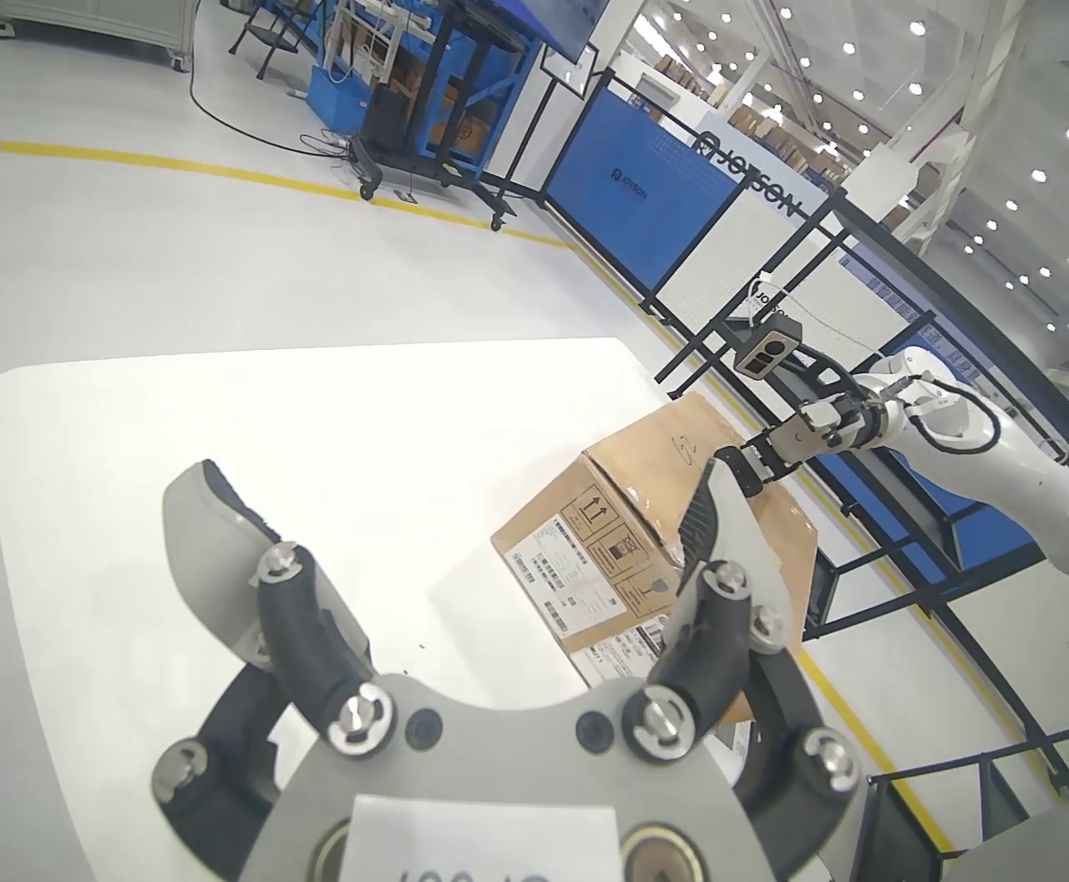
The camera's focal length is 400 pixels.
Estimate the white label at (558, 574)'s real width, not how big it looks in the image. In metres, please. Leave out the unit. 0.10
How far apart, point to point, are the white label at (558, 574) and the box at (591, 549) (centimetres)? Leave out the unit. 5
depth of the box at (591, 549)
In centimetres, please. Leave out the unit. 34
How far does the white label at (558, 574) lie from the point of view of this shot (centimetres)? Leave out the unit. 37
